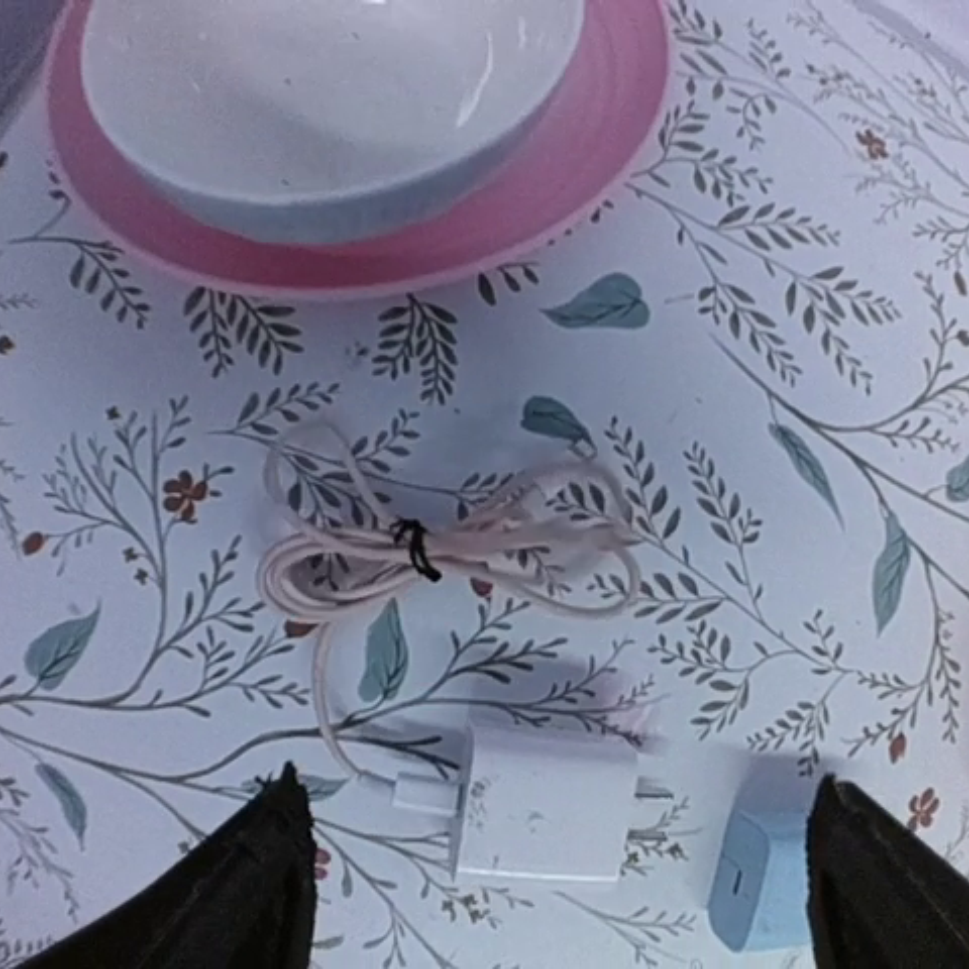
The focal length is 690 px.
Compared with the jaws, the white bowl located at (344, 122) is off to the left.
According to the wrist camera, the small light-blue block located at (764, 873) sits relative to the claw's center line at 8.3cm down.
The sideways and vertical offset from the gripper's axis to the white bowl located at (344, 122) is 6.2cm left and 10.4cm up.
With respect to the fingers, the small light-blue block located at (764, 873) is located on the right.
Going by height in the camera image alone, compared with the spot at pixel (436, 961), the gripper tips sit higher.
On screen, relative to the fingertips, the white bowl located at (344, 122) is higher.
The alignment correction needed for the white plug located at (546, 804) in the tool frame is 0.4cm left and 5.1cm down.
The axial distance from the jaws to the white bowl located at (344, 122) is 13.5cm.
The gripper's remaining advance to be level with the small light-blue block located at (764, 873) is 3.9cm.
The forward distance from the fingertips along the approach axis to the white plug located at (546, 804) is 4.2cm.
